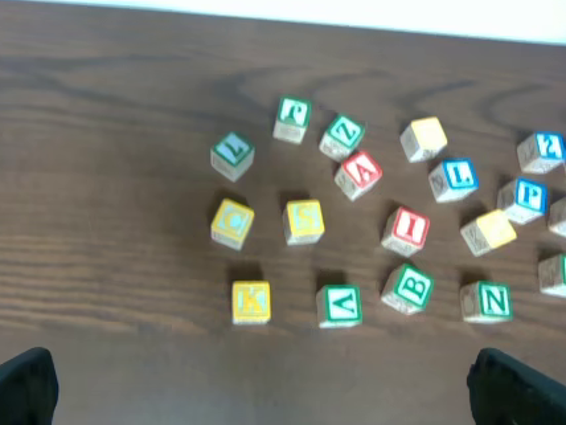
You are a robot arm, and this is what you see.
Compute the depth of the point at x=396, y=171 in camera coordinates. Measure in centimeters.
Roughly 44.8 centimeters.
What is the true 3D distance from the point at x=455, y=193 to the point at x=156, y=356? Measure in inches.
Roughly 12.4 inches.
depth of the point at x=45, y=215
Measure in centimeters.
Roughly 37.7 centimeters.
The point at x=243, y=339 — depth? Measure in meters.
Roughly 0.365 meters.
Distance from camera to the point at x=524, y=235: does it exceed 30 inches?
No.
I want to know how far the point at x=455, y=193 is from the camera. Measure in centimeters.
Roughly 42.5 centimeters.
